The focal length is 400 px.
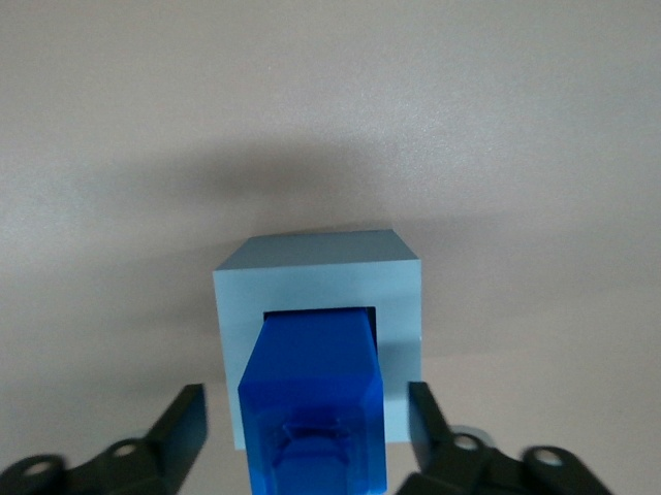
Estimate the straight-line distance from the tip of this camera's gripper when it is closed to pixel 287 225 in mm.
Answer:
118

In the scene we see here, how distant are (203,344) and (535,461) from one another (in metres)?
0.220

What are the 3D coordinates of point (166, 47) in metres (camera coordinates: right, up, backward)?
(-0.096, 0.115, -0.226)

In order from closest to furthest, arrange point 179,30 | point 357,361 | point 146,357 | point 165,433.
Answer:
point 165,433, point 357,361, point 179,30, point 146,357

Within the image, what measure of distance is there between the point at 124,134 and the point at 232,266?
0.123 meters

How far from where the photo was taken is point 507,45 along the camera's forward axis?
0.227 meters

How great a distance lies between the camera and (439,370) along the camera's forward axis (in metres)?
0.270

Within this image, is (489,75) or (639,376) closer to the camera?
(489,75)

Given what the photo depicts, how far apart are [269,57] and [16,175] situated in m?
0.170

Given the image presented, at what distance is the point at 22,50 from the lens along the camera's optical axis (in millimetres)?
225

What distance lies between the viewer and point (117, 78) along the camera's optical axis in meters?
0.229

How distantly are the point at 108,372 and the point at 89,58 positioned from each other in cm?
19.9

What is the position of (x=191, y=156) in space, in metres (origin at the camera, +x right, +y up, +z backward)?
(-0.086, 0.055, -0.238)

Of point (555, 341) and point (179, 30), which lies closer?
point (179, 30)

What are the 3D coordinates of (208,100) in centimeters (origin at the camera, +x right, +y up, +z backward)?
(-7.4, 8.7, -23.2)

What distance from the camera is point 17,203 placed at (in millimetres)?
243

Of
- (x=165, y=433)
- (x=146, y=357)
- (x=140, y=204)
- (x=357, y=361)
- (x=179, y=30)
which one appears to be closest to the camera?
(x=165, y=433)

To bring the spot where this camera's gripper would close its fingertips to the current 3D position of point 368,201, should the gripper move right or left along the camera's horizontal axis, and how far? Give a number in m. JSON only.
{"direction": "right", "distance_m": 0.030}

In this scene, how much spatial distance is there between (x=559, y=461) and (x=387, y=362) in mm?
99

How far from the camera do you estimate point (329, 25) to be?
224mm

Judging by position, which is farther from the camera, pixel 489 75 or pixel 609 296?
pixel 609 296

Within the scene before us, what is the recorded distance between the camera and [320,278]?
0.175 metres

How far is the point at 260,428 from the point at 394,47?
8.18 inches

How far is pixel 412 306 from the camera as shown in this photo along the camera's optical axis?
0.178 m

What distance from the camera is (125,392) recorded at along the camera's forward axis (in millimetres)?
272

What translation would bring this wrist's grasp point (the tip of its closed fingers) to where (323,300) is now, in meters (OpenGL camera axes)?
(0.005, 0.030, -0.023)

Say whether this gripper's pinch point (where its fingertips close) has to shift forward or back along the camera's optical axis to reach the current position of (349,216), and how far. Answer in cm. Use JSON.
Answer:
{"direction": "forward", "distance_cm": 9.2}
